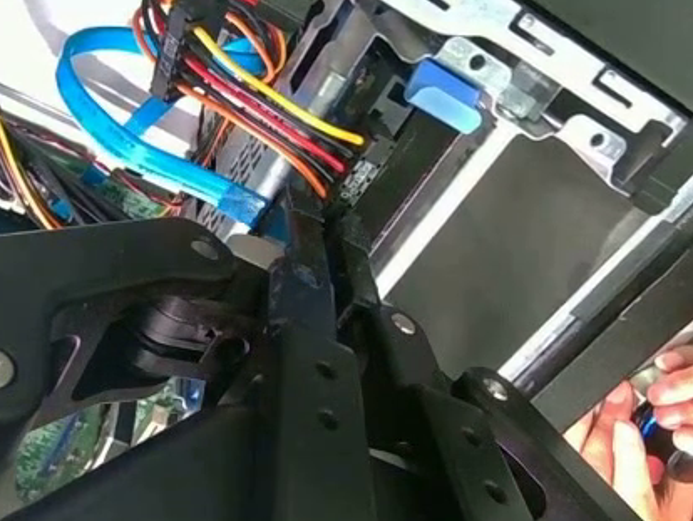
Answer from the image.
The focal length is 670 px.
Operator: Where along the depth axis is the surface at x=392, y=161, counting from the camera? Tell me briefly.
Robot: That's 16.1cm.
Operator: Of the surface at x=400, y=449 and the surface at x=200, y=175, which is a longer way from the camera? Tell me briefly.
Robot: The surface at x=200, y=175, it's more distant.
Operator: Work out how far the surface at x=149, y=325 is from the camera's viewpoint. Tell me briefly.
Robot: Roughly 10.8cm from the viewpoint.
Operator: Say whether the surface at x=328, y=166 is located less than 20cm from the camera that shot this. Yes or no?
Robot: Yes
Operator: Depth of the surface at x=501, y=258 from the viewer? Tell me briefly.
Robot: 22.9cm, roughly.
Operator: Camera distance of the surface at x=278, y=429? Tell me briefly.
Robot: It's about 7.9cm away.
